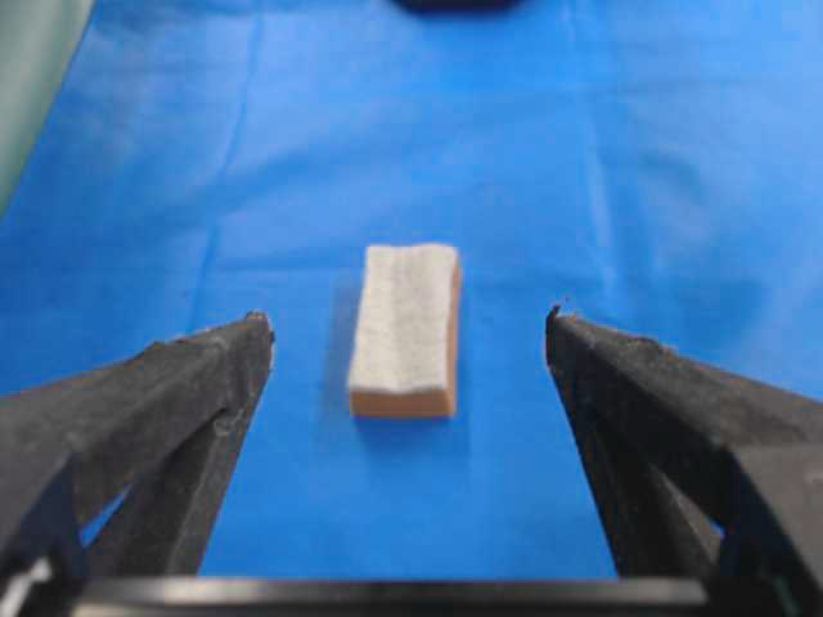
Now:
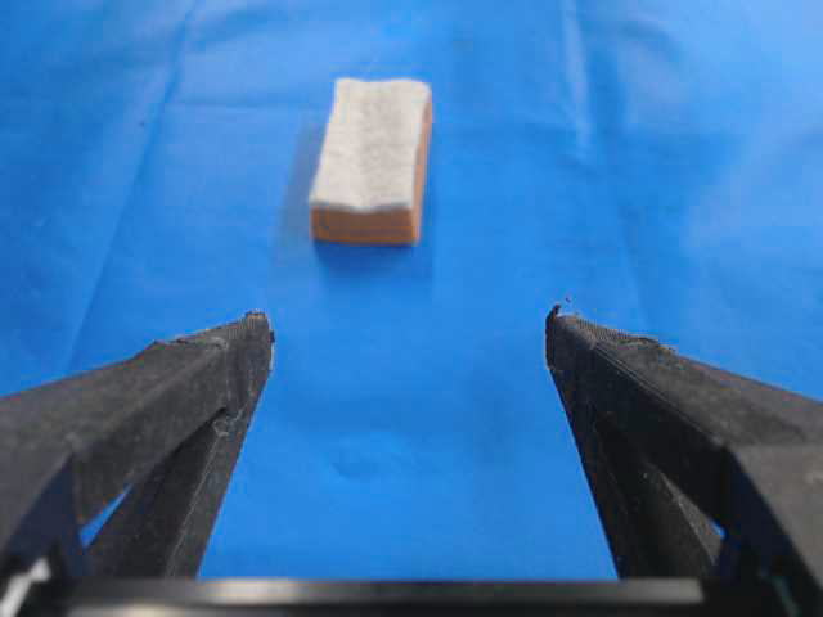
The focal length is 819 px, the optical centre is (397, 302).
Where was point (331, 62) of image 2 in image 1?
[362, 219]
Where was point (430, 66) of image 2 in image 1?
[457, 218]
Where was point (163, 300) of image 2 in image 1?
hidden
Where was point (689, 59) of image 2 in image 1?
[713, 194]
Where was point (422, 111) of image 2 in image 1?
[451, 277]
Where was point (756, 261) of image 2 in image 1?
hidden
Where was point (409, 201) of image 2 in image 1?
[443, 382]
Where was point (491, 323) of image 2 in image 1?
[529, 502]
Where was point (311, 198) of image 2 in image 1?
[349, 382]
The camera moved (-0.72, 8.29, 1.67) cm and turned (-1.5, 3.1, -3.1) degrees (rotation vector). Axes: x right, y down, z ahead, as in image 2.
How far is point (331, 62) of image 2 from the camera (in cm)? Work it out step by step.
Same point in image 1: (362, 219)
Lens distortion: small
With the camera's turn undone = (362, 219) rotated by (1.5, -3.1, 3.1) degrees = (322, 194)
Disparity in y = 194 - 62 = 132 px
Pixels from centre = 194 - 302 = -108 px
Depth = (focal length * move down - pixels from centre * move ahead) / disparity = (819 * 8.29 - (-108) * 1.67) / 132 = (6789.51 - (-180.36)) / 132 = 6969.87 / 132 = 52.8 cm
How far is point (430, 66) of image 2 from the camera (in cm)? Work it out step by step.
Same point in image 1: (457, 218)
Lens distortion: small
With the camera's turn undone = (457, 218) rotated by (1.5, -3.1, 3.1) degrees = (418, 199)
Disparity in y = 199 - 66 = 133 px
Pixels from centre = 199 - 302 = -103 px
Depth = (focal length * move down - pixels from centre * move ahead) / disparity = (819 * 8.29 - (-103) * 1.67) / 133 = (6789.51 - (-172.01)) / 133 = 6961.52 / 133 = 52.3 cm
